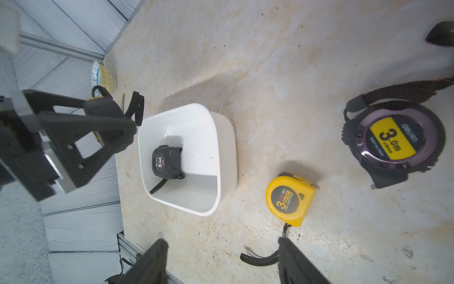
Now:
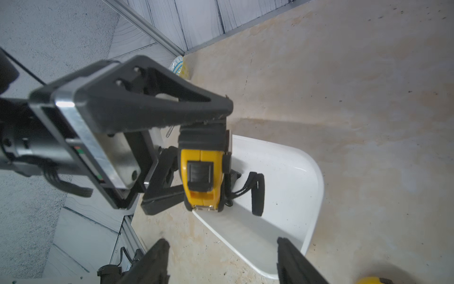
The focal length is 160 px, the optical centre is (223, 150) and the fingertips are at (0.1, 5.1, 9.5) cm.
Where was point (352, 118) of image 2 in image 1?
[235, 56]
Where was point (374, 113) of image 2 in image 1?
[247, 44]
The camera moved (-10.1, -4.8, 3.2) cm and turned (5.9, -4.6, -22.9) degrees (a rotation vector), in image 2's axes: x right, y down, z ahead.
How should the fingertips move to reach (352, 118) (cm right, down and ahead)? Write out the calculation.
Match in image 1: (235, 56)
Lens distortion: small
Without the rotation = (235, 56) rotated by (-5.9, 4.6, 22.9) degrees = (278, 89)
Shift in x = 278 - 352 = -74 px
Pixels from centre = 278 - 223 = 55 px
Depth = (focal length × move right - pixels from centre × move ahead) / shift = (160 × (-10.1) - 55 × 3.2) / (-74) = (-1616 - 176) / (-74) = -1792 / (-74) = 24.2 cm
Right of the camera ≈ 19.6 cm
Down from the camera ≈ -4.6 cm
Offset = (right, down, depth) - fingertips = (19.6, -4.6, 24.2) - (0.1, 5.1, 9.5) = (19.5, -9.7, 14.7) cm
Is that point where the fingertips would close? no
